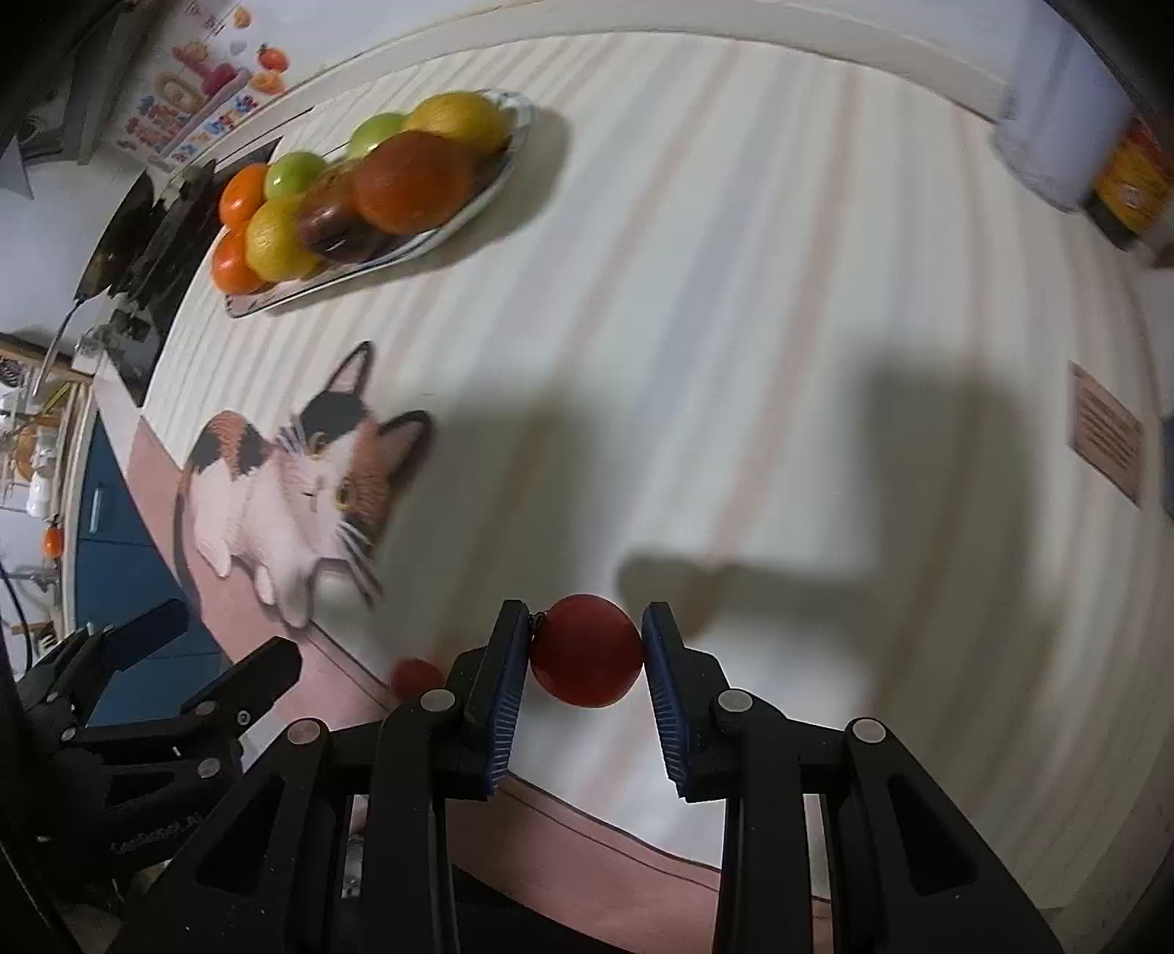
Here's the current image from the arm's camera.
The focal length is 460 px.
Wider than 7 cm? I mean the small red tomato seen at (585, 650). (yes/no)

no

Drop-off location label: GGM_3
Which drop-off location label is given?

The drop-off location label is GGM_3.

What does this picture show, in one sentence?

A black gripper holds a small round red object above a striped tablecloth with a cat picture on it, with a plate of fruit near the far edge and a kitchen in the background.

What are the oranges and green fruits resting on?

A plate

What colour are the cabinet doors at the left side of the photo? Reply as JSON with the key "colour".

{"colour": "blue"}

